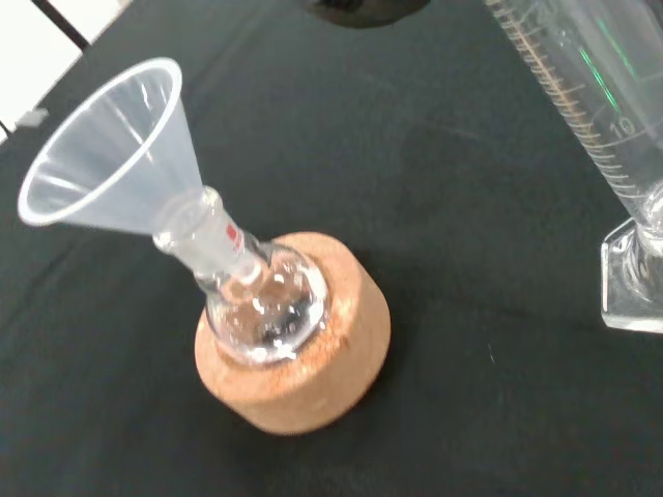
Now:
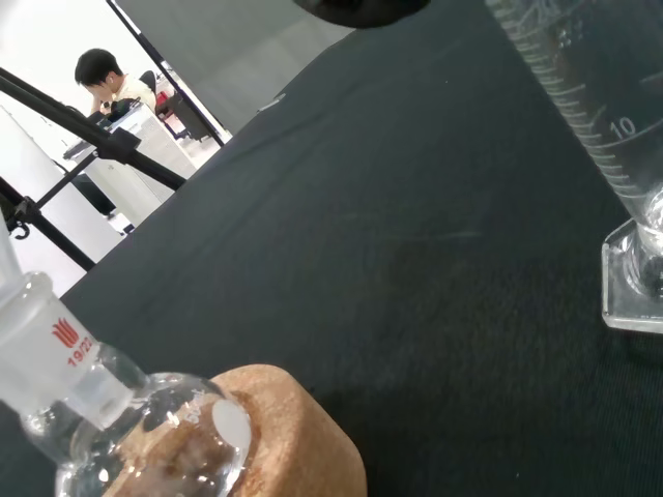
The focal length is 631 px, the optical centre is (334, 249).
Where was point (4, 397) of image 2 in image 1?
[191, 266]
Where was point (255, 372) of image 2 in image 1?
[321, 241]
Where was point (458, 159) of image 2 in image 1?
[469, 48]
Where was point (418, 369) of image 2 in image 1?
[426, 244]
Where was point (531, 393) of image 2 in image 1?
[502, 280]
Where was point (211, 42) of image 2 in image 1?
out of view
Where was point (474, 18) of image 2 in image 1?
out of view
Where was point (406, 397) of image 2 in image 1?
[417, 263]
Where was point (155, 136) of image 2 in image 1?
out of view
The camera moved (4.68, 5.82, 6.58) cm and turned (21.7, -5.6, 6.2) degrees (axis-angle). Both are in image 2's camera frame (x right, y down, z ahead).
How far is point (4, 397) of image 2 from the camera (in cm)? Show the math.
Same point in image 1: (191, 266)
Lens distortion: small
With the camera's turn undone = (191, 266) rotated by (-21.7, 5.6, -6.2) degrees = (262, 531)
Shift in x = 262 - 4 = 258 px
Pixels from centre = 262 - 334 = -72 px
Depth = (focal length × move right - pixels from centre × move ahead) / shift = (631 × 4.68 - (-72) × 6.58) / 258 = (2953.08 - (-473.76)) / 258 = 3426.84 / 258 = 13.3 cm
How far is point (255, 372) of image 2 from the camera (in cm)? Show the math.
Same point in image 1: (321, 241)
Lens distortion: small
With the camera's turn undone = (321, 241) rotated by (-21.7, 5.6, -6.2) degrees = (398, 489)
Shift in x = 398 - 255 = 143 px
Pixels from centre = 398 - 334 = 64 px
Depth = (focal length × move right - pixels from centre × move ahead) / shift = (631 × 4.68 - 64 × 6.58) / 143 = (2953.08 - 421.12) / 143 = 2531.96 / 143 = 17.7 cm
